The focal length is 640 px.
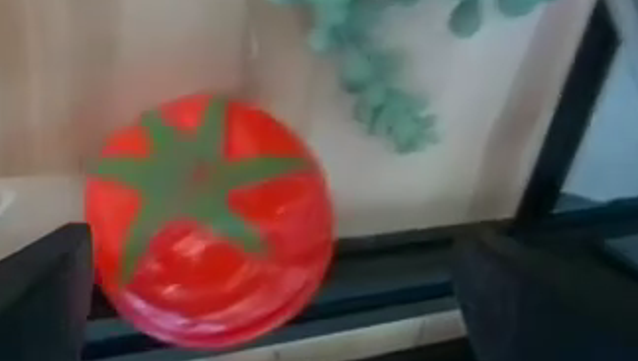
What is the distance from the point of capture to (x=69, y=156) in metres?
0.176

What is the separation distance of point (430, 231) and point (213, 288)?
4.89 inches

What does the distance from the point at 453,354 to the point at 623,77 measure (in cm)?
12.1

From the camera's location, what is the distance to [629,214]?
0.887ft

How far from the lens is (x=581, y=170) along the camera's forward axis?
0.262m

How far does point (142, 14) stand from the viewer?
0.168 m

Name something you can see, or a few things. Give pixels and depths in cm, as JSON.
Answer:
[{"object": "red tomato", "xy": [211, 223], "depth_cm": 12.8}]

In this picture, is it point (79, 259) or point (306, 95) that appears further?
point (306, 95)

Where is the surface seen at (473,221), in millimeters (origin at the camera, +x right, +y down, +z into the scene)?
(55, 15, 246)

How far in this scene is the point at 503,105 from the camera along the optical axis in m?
0.224

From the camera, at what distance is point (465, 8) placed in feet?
0.454

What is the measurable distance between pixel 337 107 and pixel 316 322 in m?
0.073

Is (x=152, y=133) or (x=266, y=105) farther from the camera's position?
(x=266, y=105)

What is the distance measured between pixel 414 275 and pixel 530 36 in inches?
3.39

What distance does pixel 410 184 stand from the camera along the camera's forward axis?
0.223 metres

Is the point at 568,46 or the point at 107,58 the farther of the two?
the point at 568,46

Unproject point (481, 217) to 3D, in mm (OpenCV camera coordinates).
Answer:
(58, 13, 248)

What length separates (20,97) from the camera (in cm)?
16.1
